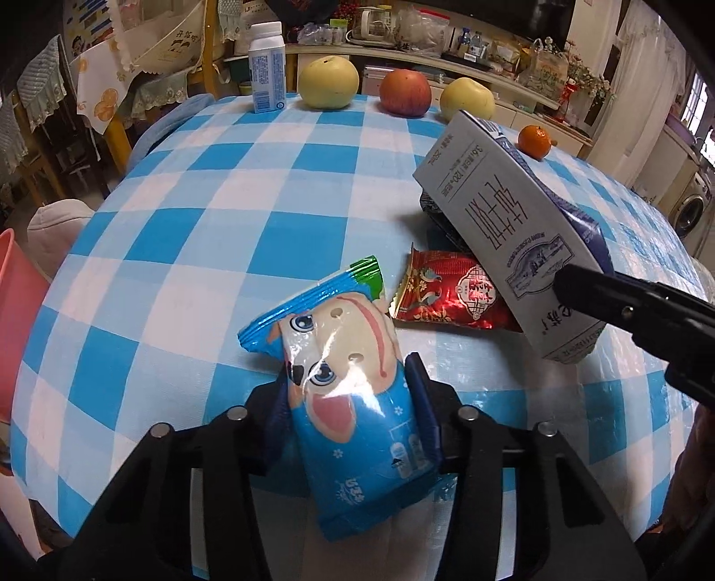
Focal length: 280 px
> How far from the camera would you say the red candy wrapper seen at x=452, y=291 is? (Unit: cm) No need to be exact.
14
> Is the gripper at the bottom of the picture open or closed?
Closed around a blue packet
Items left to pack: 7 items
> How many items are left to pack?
There are 7 items left to pack.
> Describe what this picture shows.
A black gripper holds a blue snack packet with a cartoon face over a blue and white checked tablecloth, with a red packet, a tilted carton, a bottle and some fruit beyond it.
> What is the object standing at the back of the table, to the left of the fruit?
A white and blue bottle
